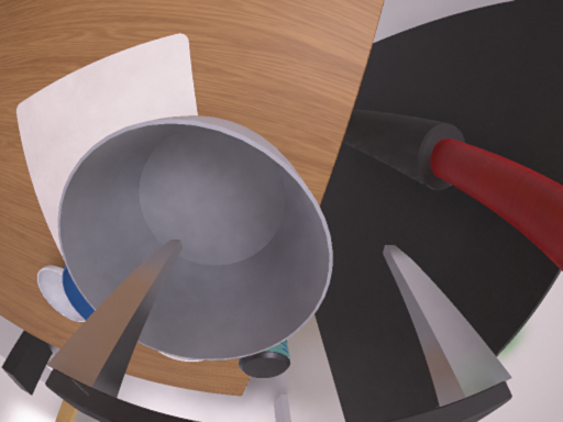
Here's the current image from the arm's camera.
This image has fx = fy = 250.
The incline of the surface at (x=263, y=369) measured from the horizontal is 0 deg.
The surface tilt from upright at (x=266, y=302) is 3 deg.
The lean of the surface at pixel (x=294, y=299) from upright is 1 deg.
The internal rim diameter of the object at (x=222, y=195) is 19.9 cm.
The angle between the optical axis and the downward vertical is 25 deg.
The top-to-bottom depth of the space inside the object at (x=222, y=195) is 13.2 cm.
